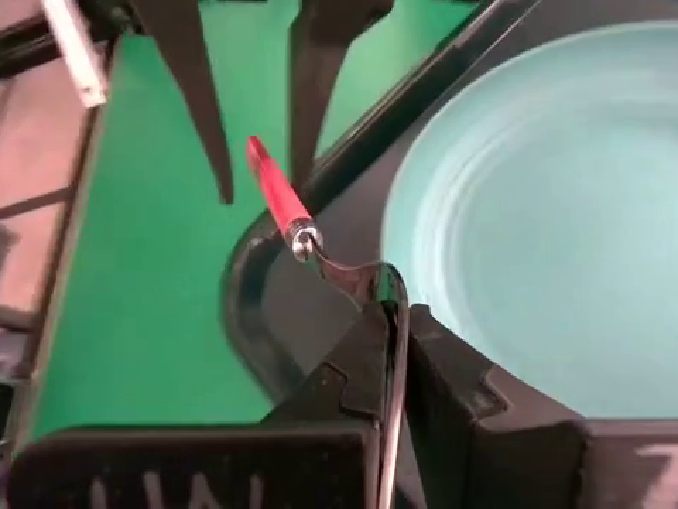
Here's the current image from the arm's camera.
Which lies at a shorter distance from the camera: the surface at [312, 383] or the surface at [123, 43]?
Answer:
The surface at [312, 383]
